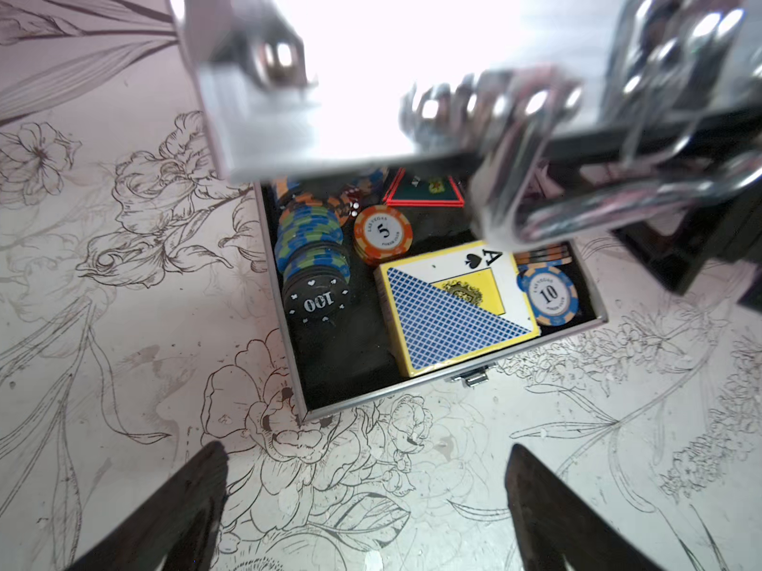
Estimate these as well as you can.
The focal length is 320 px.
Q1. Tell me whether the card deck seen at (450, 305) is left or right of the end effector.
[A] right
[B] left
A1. A

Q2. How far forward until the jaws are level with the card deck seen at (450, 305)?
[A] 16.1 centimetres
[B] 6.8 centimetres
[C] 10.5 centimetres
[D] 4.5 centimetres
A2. C

